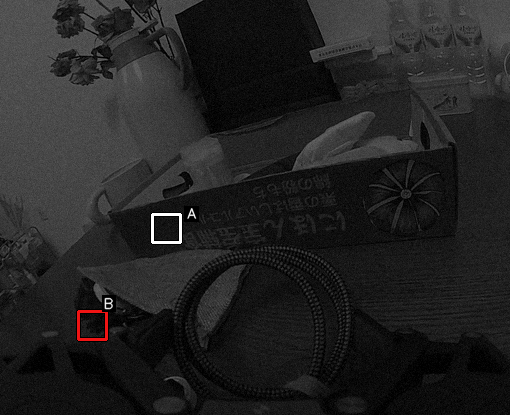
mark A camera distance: 287mm
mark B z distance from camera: 234mm
